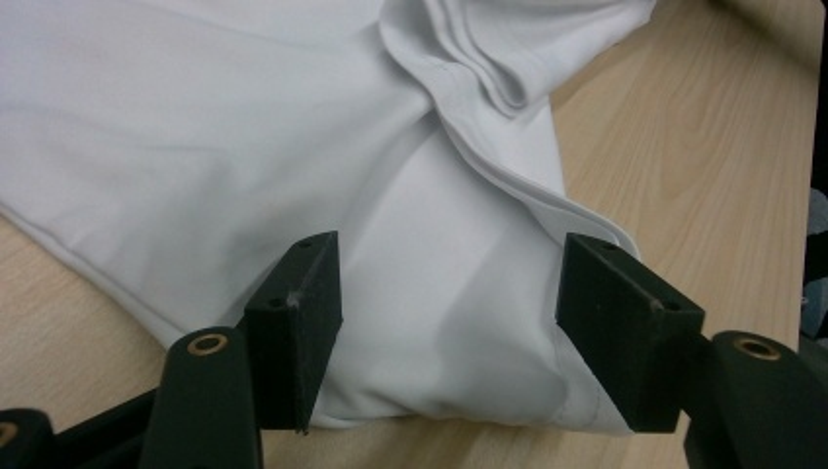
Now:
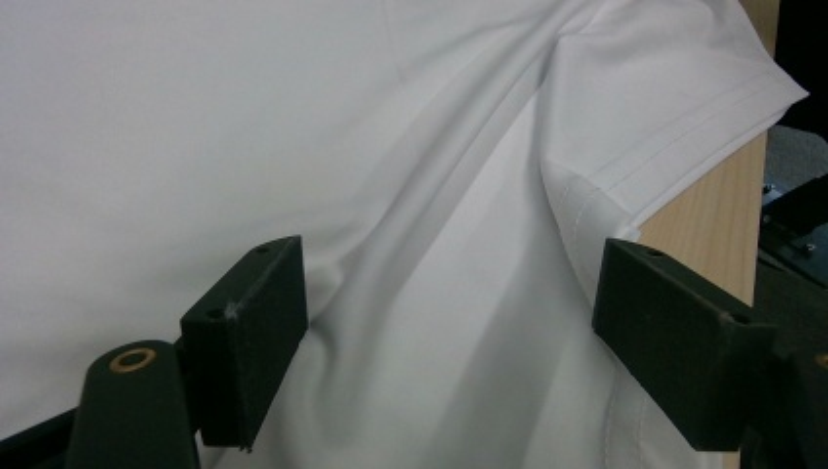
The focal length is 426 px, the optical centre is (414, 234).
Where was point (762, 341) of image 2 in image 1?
on the gripper
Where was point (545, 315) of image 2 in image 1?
hidden
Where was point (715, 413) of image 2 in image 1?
on the gripper
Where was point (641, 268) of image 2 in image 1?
on the gripper
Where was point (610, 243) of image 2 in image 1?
on the gripper
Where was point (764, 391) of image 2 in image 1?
on the gripper
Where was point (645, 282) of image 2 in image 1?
on the gripper
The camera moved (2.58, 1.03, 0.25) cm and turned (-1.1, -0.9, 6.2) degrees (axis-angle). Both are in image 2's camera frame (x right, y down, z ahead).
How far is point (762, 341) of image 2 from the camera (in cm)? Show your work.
Same point in image 1: it moves with the camera, so can't triangulate
Depth ≈ 6.3 cm
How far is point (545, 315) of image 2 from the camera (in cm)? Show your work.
Same point in image 1: hidden, so can't triangulate
Depth ≈ 12.4 cm
